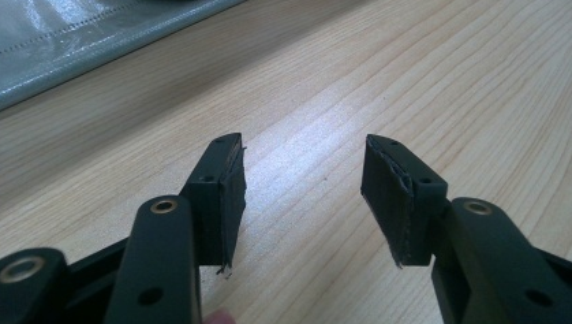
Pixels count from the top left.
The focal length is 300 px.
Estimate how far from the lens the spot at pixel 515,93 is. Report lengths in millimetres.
It's roughly 186 millimetres from the lens.

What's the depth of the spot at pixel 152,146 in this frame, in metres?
0.134 metres or so.

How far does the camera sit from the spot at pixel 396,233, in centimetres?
Estimated at 8.5 centimetres.

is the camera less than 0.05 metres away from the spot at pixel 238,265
no

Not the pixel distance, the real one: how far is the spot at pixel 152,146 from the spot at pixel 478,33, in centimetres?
Estimated: 22.5 centimetres.

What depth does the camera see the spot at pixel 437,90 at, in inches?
Approximately 6.9 inches.

